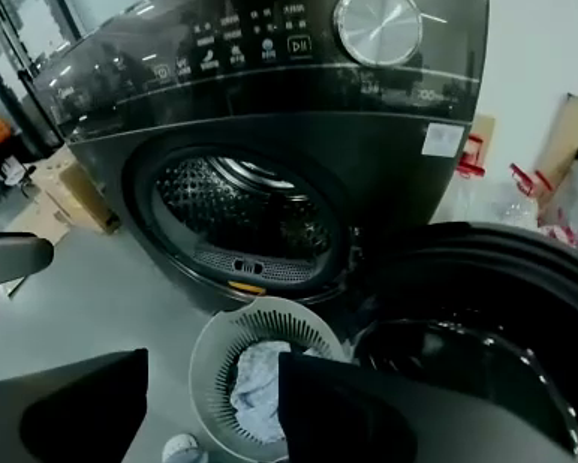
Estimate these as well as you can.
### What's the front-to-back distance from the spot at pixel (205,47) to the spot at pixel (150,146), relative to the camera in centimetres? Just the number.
9.2

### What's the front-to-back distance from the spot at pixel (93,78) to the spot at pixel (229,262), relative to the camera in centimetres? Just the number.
36.6

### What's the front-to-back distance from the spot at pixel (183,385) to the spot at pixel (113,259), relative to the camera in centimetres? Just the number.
33.3

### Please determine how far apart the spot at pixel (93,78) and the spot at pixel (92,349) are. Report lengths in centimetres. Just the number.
100.4

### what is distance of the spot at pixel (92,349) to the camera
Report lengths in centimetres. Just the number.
62.5

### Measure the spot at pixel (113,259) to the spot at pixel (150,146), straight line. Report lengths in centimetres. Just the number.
102.8

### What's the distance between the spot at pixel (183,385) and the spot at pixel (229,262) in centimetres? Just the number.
48.3

